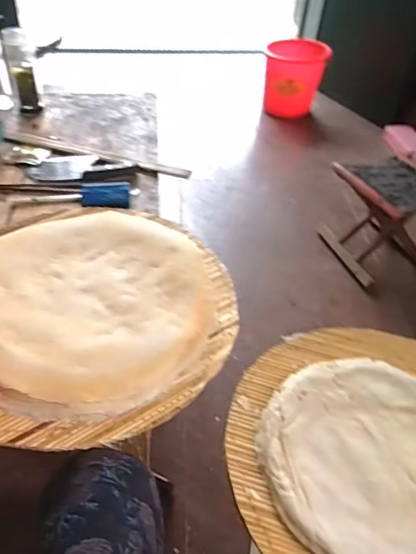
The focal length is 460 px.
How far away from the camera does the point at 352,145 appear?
85.55 inches

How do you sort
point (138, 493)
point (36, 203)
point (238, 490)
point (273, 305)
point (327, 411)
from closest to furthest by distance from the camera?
point (138, 493) → point (238, 490) → point (327, 411) → point (36, 203) → point (273, 305)

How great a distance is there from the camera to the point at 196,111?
2606 millimetres

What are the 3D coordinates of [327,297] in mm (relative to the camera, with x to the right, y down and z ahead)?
(356, 63, 1428)

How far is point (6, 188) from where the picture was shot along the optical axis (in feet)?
2.899

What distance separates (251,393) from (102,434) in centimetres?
35.0

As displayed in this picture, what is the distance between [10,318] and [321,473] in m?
0.493

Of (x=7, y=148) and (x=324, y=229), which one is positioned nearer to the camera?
(x=7, y=148)

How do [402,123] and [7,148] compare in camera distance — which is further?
[402,123]

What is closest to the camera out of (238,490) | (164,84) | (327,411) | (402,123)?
(238,490)

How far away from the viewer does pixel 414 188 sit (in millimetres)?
1372

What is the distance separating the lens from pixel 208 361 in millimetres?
588

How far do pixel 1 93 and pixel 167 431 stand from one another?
37.79 inches

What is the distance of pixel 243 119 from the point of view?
2516mm

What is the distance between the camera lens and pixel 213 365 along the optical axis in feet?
1.924

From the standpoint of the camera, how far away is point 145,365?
0.539m

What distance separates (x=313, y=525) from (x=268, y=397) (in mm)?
219

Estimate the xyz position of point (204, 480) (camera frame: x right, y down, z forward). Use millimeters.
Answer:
(-9, 440, 970)

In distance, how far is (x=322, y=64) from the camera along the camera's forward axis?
2.211m

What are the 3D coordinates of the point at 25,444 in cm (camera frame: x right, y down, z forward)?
(-20.5, 18.8, 48.4)

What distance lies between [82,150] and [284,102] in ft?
5.153

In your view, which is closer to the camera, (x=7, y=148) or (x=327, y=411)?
(x=327, y=411)

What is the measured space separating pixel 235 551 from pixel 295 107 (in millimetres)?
2020
